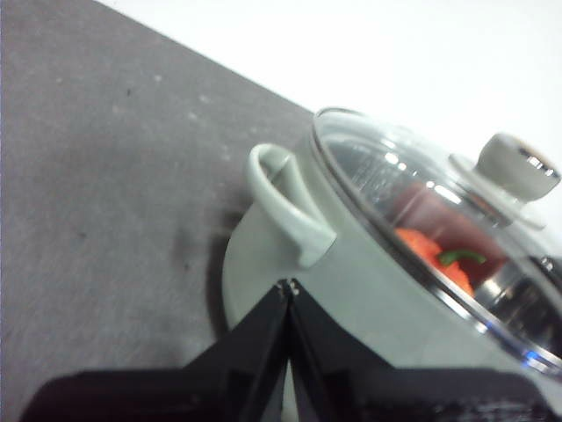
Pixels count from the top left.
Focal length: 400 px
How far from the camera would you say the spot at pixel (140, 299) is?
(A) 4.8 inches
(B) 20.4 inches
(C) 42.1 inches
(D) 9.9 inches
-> D
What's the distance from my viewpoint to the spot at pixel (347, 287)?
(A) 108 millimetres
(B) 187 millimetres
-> B
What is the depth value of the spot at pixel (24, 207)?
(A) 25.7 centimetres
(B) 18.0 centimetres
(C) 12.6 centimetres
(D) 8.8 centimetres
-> A
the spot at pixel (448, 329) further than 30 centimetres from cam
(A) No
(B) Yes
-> A
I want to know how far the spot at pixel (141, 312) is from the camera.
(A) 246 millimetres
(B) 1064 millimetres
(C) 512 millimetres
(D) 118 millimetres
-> A
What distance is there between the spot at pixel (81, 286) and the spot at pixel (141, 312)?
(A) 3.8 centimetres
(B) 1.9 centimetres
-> A
